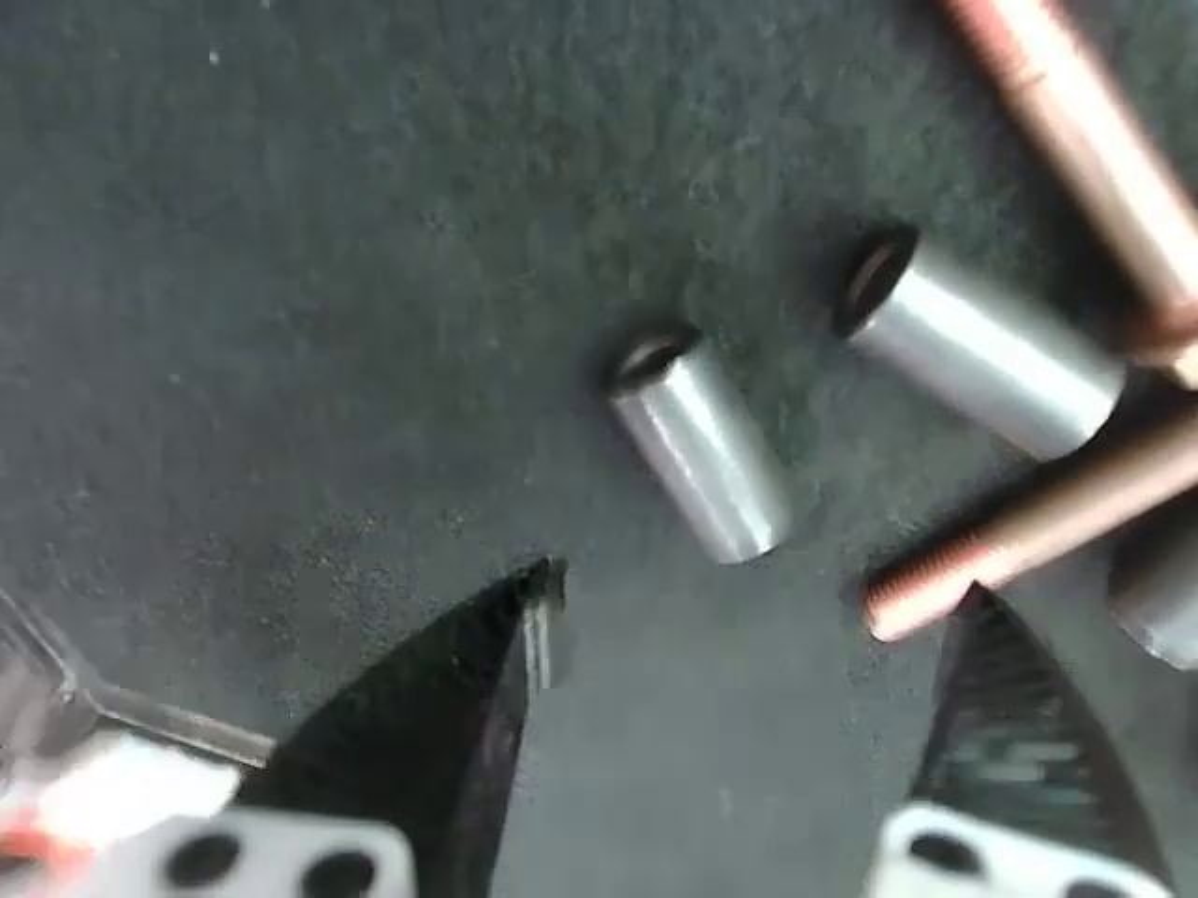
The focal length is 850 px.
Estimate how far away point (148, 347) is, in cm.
15.3
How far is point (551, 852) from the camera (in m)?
0.228
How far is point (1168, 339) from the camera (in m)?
0.115
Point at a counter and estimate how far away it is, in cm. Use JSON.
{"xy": [281, 281], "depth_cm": 14.2}
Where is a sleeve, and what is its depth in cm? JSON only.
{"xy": [699, 442], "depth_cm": 13.6}
